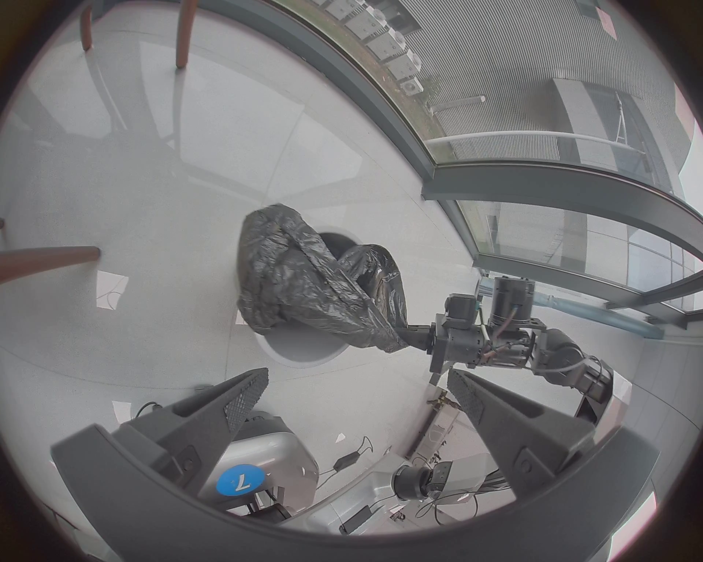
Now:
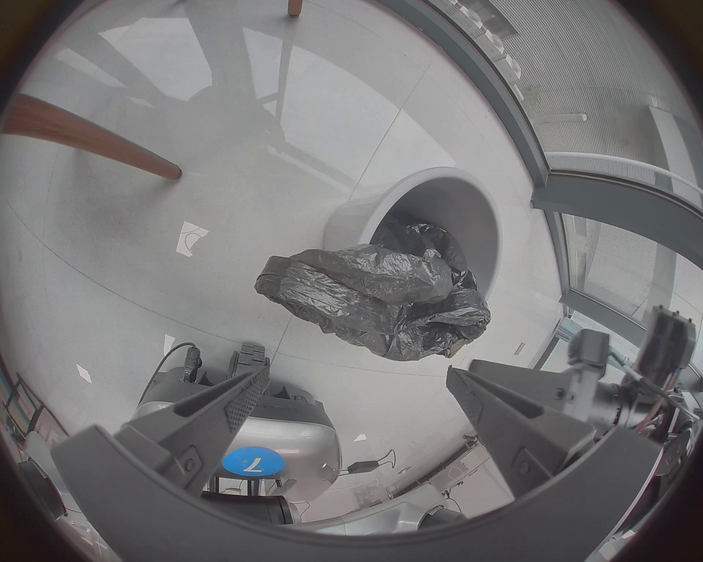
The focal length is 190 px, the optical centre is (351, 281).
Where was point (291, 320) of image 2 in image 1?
[229, 354]
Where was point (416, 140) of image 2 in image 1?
[300, 171]
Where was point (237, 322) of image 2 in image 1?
[184, 371]
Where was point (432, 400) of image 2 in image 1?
[382, 381]
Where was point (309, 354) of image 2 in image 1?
hidden
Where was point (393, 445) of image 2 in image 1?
[364, 431]
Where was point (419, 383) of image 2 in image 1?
[362, 371]
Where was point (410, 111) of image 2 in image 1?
[292, 145]
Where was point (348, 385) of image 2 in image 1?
[298, 393]
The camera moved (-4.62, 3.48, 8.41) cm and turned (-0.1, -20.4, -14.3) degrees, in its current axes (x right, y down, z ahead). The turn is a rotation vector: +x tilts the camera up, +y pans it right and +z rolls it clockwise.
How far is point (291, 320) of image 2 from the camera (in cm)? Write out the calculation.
In image 1: (229, 354)
Lens distortion: too large to triangulate
Depth ~ 41.5 cm
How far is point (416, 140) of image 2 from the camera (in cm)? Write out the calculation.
In image 1: (300, 171)
Lens distortion: too large to triangulate
Depth ~ 35.6 cm
